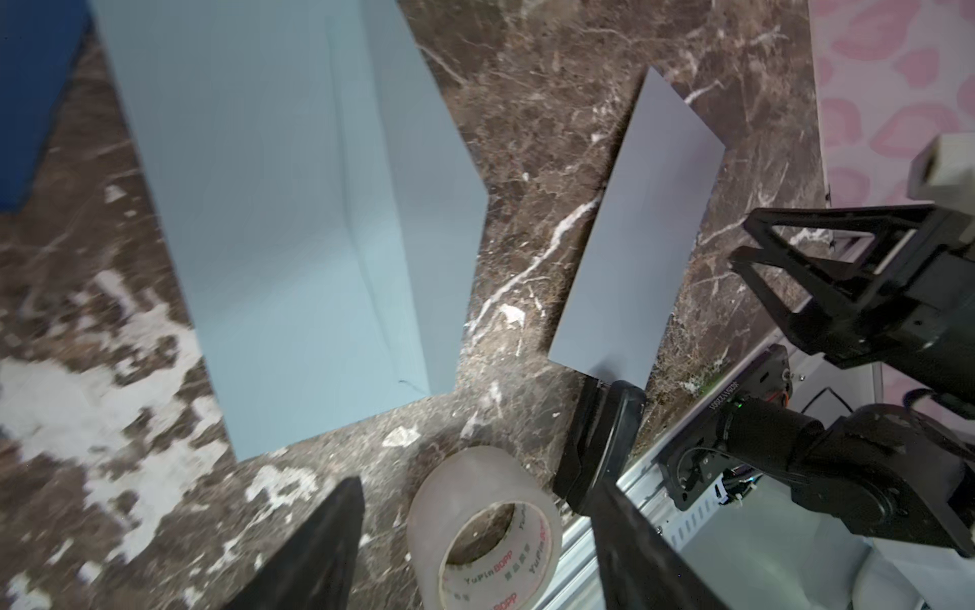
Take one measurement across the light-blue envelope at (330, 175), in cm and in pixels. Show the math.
True size: about 16.0 cm
Edge pixels: (162, 231), (459, 134)
Size in pixels = sqrt((459 - 162)^2 + (231 - 134)^2) = 312 px
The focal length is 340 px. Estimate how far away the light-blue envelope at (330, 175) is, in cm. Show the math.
Depth = focal length * true size / size in pixels = 340 * 16.0 / 312 = 17.4 cm
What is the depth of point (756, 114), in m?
0.320
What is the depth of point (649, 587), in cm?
6.8
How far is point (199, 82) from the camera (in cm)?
16.0
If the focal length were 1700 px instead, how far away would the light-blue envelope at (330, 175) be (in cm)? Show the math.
Depth = focal length * true size / size in pixels = 1700 * 16.0 / 312 = 87.2 cm
